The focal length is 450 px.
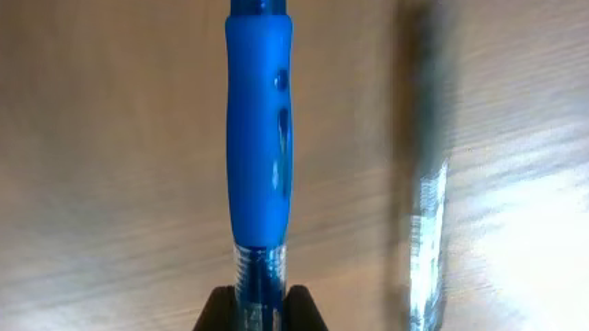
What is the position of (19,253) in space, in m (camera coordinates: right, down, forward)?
(-0.095, 0.031, 0.149)

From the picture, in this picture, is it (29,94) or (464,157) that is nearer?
(29,94)

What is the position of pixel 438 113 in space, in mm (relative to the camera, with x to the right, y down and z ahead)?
(50, -18, 158)

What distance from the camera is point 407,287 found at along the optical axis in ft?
0.586

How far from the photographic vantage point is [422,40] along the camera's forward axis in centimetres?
14.9

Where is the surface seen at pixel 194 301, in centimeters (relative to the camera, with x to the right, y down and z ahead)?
(-3.8, 5.1, 16.6)

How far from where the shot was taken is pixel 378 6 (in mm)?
143

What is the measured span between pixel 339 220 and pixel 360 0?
0.250 ft

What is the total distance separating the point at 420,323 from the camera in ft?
0.592

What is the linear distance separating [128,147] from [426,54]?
0.341 feet

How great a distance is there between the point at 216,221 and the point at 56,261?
5.8 centimetres

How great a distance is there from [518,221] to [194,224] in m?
0.123

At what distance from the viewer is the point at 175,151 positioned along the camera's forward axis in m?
0.147

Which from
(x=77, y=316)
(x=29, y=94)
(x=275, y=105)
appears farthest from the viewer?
(x=77, y=316)

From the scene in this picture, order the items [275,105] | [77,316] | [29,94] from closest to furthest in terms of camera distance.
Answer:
[275,105]
[29,94]
[77,316]

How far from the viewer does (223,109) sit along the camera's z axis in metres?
0.145

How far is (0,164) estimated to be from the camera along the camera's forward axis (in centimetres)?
13.9

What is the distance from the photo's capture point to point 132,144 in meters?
0.144

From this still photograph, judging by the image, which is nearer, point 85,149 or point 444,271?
point 85,149

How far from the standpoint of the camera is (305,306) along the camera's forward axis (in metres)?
0.082

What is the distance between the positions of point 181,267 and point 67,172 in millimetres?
51

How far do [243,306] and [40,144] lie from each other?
9.6 centimetres
